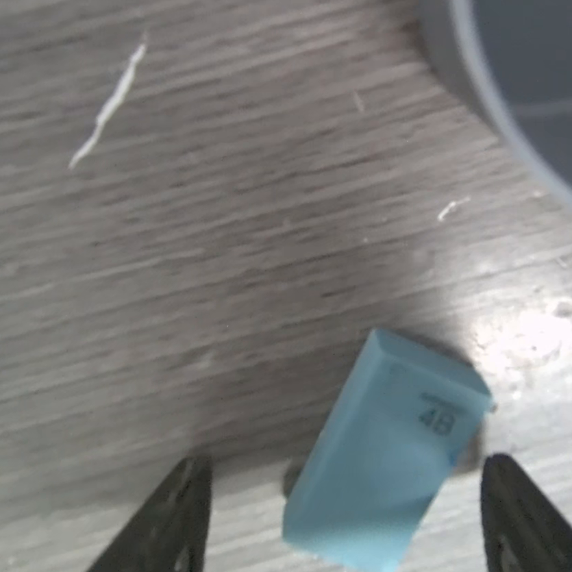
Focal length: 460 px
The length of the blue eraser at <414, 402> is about 4 centimetres.
